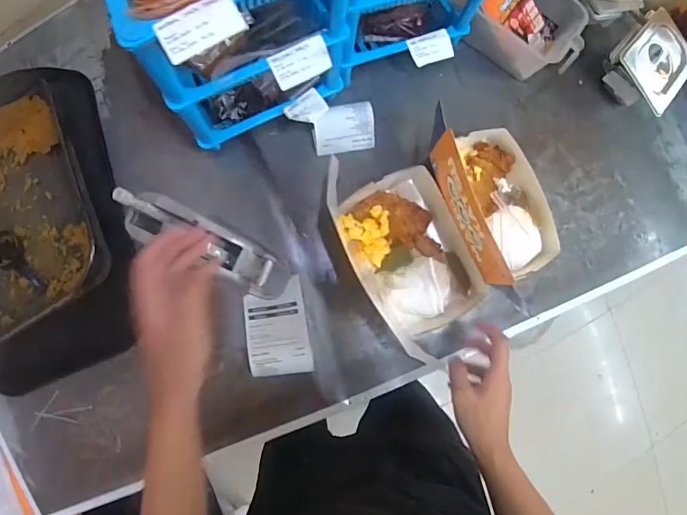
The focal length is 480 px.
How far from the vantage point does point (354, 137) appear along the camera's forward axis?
632mm

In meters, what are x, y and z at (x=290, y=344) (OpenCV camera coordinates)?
(-0.068, 0.110, 0.602)

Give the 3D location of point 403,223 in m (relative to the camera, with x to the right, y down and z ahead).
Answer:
(0.077, -0.045, 0.616)

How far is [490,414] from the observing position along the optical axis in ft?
1.587

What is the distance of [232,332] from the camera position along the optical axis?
612mm

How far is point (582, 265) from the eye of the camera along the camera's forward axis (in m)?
0.650

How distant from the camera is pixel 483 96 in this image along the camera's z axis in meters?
0.653

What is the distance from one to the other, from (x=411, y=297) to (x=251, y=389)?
241mm

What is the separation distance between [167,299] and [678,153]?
0.827 metres

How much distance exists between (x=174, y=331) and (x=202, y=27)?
0.243 m

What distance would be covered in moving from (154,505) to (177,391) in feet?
0.355

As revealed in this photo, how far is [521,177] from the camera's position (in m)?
0.626

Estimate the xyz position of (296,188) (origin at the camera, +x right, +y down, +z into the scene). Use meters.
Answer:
(-0.063, -0.094, 0.639)

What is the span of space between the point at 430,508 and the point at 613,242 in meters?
0.503

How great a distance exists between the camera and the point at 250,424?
2.026 ft

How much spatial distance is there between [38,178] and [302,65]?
0.451 metres

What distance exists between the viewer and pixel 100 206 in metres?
0.631

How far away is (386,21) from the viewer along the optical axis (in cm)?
62.7
